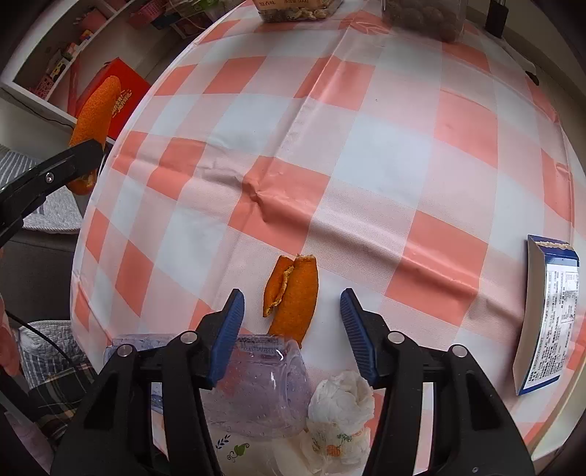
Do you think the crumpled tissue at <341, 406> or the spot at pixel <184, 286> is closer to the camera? The crumpled tissue at <341, 406> is closer.
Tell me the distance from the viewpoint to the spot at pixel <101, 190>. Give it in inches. About 9 inches.
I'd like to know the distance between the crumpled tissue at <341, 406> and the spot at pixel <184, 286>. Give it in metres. 0.13 metres
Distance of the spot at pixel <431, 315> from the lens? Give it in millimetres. 107 millimetres or so.
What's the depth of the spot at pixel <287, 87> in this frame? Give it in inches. The spot at pixel <287, 87> sits about 6 inches away.
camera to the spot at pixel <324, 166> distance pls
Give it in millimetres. I'd say 137 millimetres.
